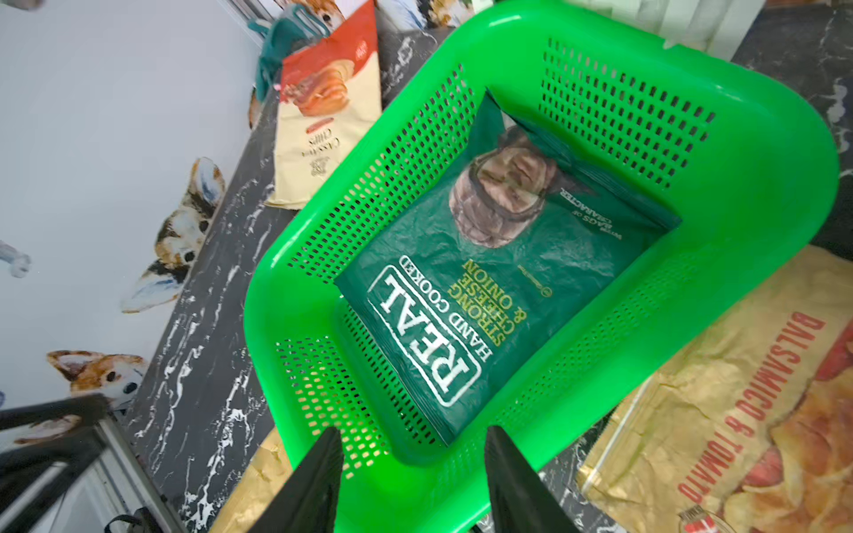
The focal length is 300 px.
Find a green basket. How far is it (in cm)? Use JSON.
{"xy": [685, 123], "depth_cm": 20.1}
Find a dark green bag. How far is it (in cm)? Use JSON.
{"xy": [525, 230], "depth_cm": 27.2}
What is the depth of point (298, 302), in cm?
32.3
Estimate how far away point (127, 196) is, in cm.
49.4
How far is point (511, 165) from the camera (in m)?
0.285
